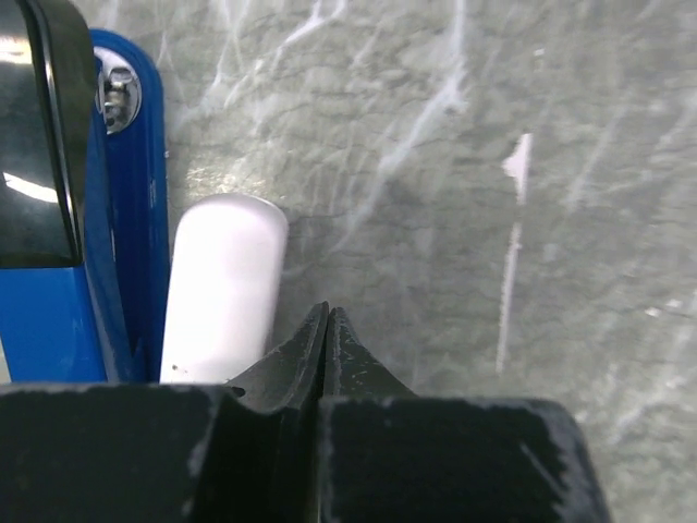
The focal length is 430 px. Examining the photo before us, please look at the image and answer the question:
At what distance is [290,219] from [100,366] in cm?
7.8

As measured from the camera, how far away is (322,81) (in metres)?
0.155

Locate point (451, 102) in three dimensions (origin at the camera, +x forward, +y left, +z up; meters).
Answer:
(0.163, -0.040, 0.062)

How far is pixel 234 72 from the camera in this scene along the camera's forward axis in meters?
0.151

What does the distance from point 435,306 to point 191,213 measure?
0.102 metres

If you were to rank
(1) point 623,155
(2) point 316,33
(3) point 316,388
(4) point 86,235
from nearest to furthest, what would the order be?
(3) point 316,388, (4) point 86,235, (2) point 316,33, (1) point 623,155

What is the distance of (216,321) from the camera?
0.111 m

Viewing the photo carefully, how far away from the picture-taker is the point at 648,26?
0.557 feet

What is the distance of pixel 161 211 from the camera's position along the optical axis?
148mm

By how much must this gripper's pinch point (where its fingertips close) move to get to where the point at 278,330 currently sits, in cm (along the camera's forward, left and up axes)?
(1.4, 2.0, -0.8)

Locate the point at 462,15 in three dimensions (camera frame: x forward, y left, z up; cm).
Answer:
(16.0, -4.4, 9.4)

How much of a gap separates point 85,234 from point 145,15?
3.54 inches

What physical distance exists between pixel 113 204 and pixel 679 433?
10.00 inches

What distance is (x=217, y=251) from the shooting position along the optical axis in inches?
4.23

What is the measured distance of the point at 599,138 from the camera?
0.172 meters

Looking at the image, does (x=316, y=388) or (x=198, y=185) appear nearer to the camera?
(x=316, y=388)

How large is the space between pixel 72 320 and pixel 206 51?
10.1 centimetres

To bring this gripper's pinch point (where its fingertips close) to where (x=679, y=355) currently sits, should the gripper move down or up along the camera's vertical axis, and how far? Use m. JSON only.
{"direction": "down", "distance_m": 0.023}

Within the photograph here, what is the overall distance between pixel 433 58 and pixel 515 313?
0.106 metres

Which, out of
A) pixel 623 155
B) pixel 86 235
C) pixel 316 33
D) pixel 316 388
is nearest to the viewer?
pixel 316 388

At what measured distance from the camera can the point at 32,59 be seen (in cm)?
8.7

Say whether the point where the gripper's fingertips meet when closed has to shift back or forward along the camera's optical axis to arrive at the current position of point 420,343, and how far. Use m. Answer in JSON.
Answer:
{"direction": "forward", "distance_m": 0.022}

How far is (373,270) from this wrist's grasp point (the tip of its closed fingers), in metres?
0.027

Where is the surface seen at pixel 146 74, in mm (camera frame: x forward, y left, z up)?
(140, 67, 63)

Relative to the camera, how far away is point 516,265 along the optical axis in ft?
0.568

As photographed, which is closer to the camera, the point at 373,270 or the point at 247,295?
the point at 247,295
